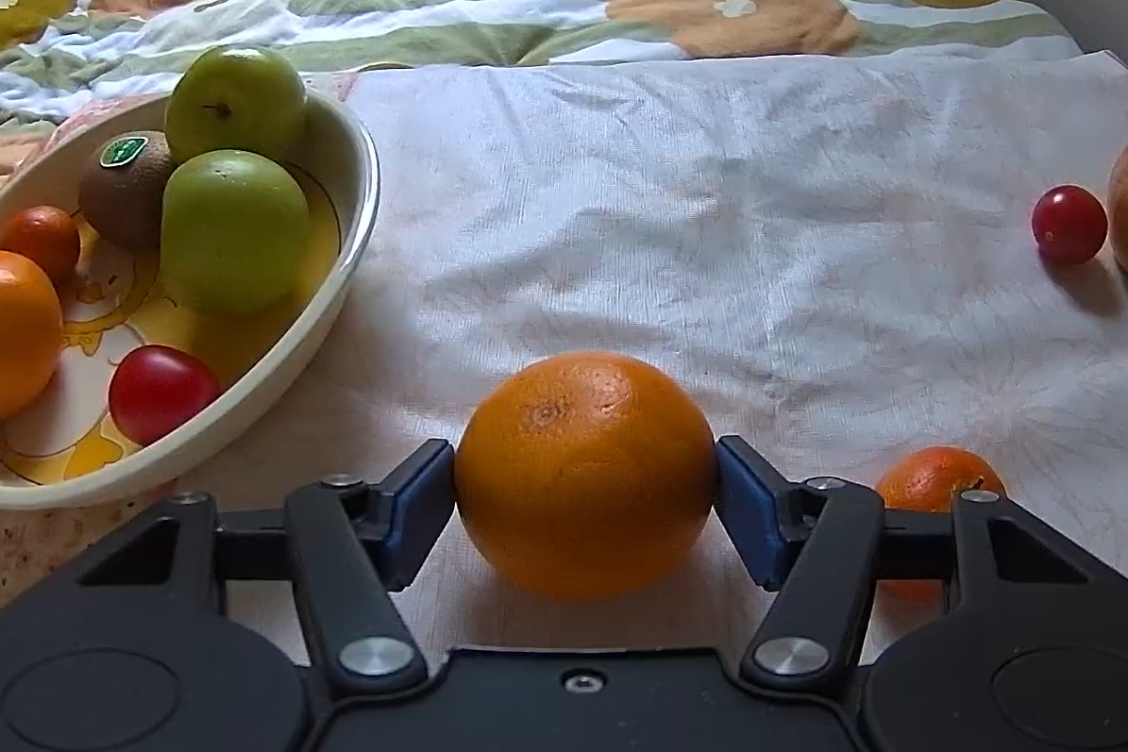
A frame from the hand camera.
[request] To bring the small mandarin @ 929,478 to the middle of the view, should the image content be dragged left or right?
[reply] left
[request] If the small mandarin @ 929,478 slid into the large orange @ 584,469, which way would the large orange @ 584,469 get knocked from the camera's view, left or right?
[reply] left
